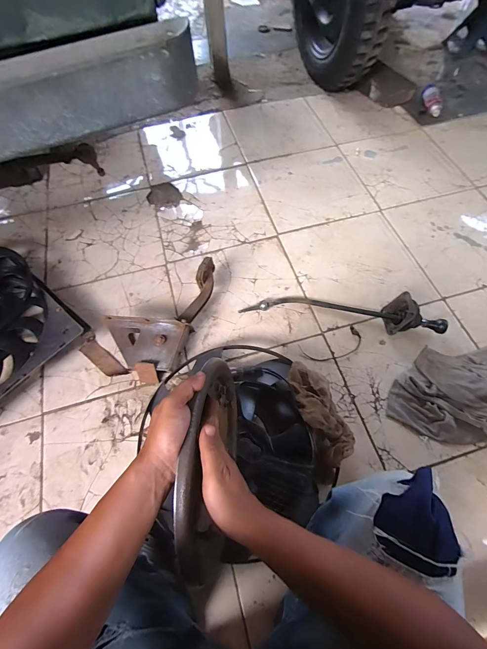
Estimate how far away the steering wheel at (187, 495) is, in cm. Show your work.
Endpoints: (222, 360), (190, 584)
Actual size ≈ 33.9 cm
Size in the image = √((222 - 190)² + (584 - 360)²) = 226 px
Focal length ≈ 300 px
Depth = focal length · actual size / size in the image = 300 · 33.9 / 226 = 45.0 cm
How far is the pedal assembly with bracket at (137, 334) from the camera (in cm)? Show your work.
Endpoints: (80, 351), (214, 272)
Actual size ≈ 46.2 cm
Size in the image = √((214 - 80)² + (351 - 272)²) = 156 px
Depth = focal length · actual size / size in the image = 300 · 46.2 / 156 = 88.8 cm
